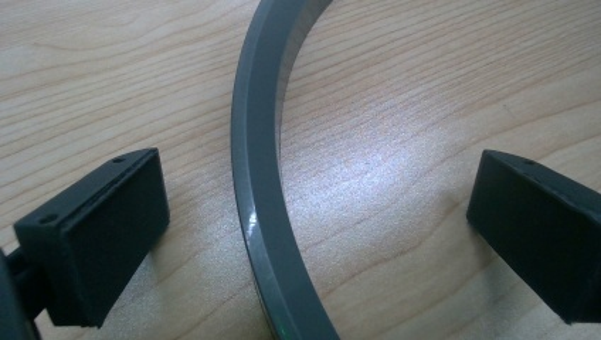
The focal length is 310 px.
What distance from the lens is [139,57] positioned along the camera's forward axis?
118 mm

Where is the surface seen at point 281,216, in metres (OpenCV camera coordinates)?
(-0.004, 0.011, 0.074)

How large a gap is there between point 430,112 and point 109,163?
102 mm

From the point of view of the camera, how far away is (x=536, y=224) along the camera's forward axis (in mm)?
66

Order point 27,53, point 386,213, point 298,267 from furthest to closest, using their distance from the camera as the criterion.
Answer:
point 27,53 > point 386,213 > point 298,267

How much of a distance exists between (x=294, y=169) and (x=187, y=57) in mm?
62

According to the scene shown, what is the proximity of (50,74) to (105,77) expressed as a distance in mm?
21

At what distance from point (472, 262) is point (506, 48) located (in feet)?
0.29

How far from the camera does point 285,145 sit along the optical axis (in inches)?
4.11

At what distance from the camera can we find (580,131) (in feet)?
0.36

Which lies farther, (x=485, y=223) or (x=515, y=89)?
(x=515, y=89)

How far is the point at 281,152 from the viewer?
103mm

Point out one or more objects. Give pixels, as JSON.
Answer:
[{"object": "ring", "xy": [258, 197]}]

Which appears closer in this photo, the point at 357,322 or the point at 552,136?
the point at 357,322

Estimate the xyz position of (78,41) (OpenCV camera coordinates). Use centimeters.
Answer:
(-8.7, -5.0, 12.0)

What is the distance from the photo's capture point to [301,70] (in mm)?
117

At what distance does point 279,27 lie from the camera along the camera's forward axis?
9.8 centimetres

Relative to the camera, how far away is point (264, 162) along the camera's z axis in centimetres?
7.8
